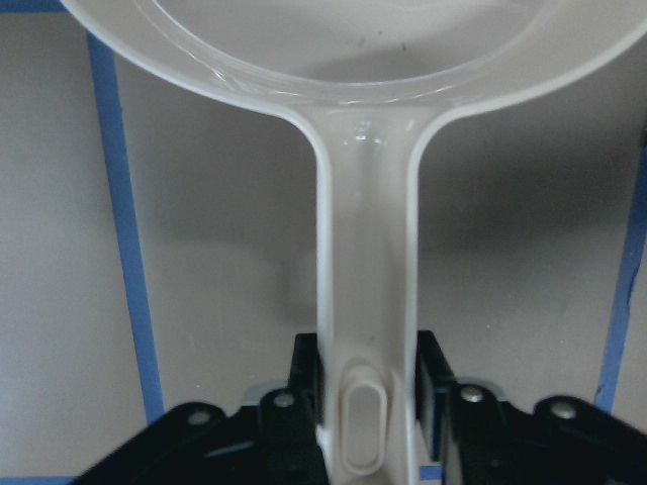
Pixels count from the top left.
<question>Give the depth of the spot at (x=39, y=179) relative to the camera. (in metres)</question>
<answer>0.208 metres</answer>
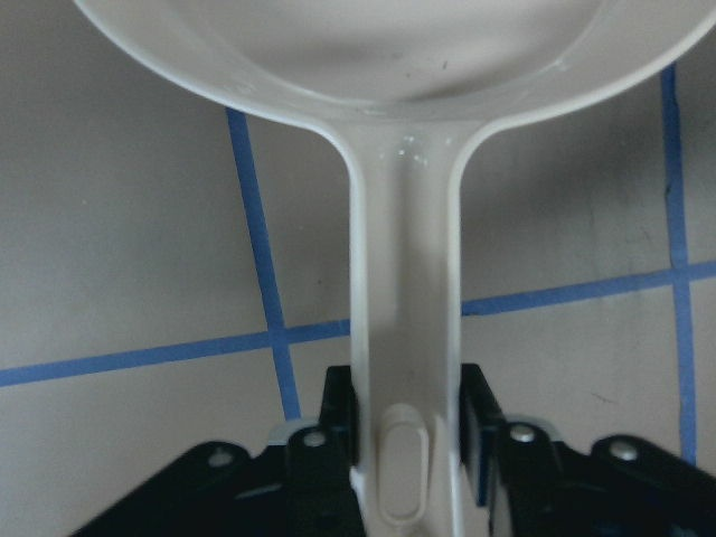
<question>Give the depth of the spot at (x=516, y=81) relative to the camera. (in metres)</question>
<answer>0.199 metres</answer>
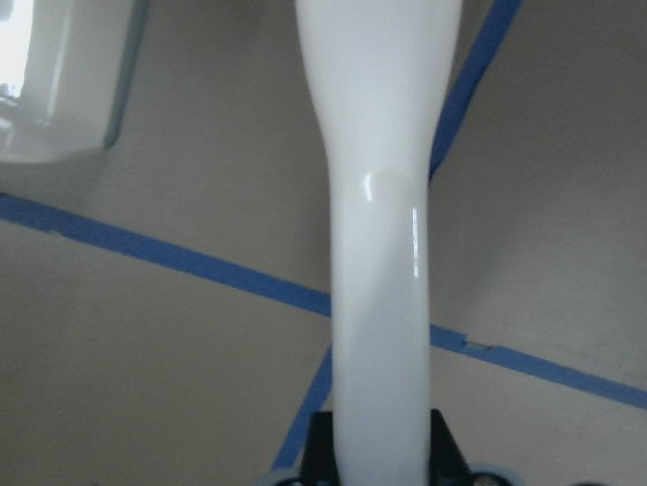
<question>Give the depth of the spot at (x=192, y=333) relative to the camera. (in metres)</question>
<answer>0.219 metres</answer>
